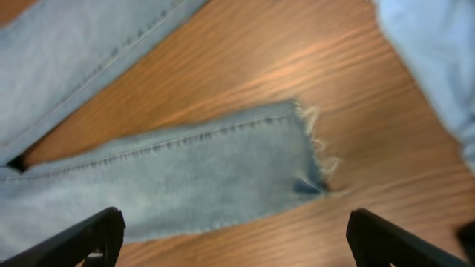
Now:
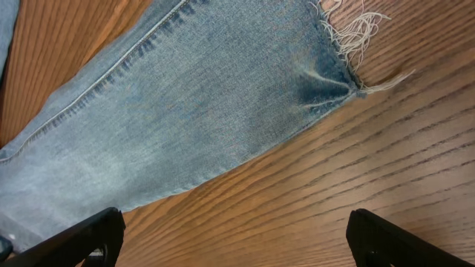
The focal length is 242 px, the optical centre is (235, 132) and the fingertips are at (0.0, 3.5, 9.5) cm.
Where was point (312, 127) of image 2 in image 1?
[298, 207]
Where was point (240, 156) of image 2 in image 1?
[250, 216]
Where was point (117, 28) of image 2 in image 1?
[186, 117]
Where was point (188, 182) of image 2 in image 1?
[205, 227]
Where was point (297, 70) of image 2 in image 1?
[296, 174]
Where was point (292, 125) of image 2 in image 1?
[287, 204]
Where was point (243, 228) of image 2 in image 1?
[236, 266]
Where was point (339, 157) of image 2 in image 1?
[309, 227]
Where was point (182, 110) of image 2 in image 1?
[218, 179]
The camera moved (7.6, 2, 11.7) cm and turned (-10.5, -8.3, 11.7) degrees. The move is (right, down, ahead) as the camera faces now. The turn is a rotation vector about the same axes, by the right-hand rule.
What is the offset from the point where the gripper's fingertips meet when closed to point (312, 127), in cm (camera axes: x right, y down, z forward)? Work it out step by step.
In image 1: (298, 207)
Lens distortion: small
Without the rotation = (298, 207) rotated by (10.5, 8.3, -11.7) degrees = (344, 145)
Shift in x = 344 − 312 = 32 px
Pixels from centre = 344 − 235 = 109 px
Depth = (focal length × move right − pixels from centre × move ahead) / shift = (242 × 7.6 − 109 × 11.7) / 32 = (1839.2 − 1275.3) / 32 = 563.9 / 32 = 17.6 cm
Right of the camera = (x − centre x) × depth / focal length = (312 − 235) × 17.6 / 242 = 5.6 cm
Down from the camera = (y − centre y) × depth / focal length = (127 − 132) × 17.6 / 242 = -0.4 cm
From the fingertips = (right, down, depth) − fingertips = (5.6, -0.4, 17.6) − (0.0, 3.5, 9.5) = (5.6, -3.9, 8.1) cm
Between the fingers? no
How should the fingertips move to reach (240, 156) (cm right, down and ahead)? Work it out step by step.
In image 1: (250, 216)
Lens distortion: small
Without the rotation = (250, 216) rotated by (10.5, 8.3, -11.7) degrees = (296, 162)
Shift in x = 296 − 240 = 56 px
Pixels from centre = 296 − 235 = 61 px
Depth = (focal length × move right − pixels from centre × move ahead) / shift = (242 × 7.6 − 61 × 11.7) / 56 = (1839.2 − 713.7) / 56 = 1125.5 / 56 = 20.1 cm
Right of the camera = (x − centre x) × depth / focal length = (240 − 235) × 20.1 / 242 = 0.4 cm
Down from the camera = (y − centre y) × depth / focal length = (156 − 132) × 20.1 / 242 = 2.0 cm
From the fingertips = (right, down, depth) − fingertips = (0.4, 2.0, 20.1) − (0.0, 3.5, 9.5) = (0.4, -1.5, 10.6) cm
Between the fingers? no
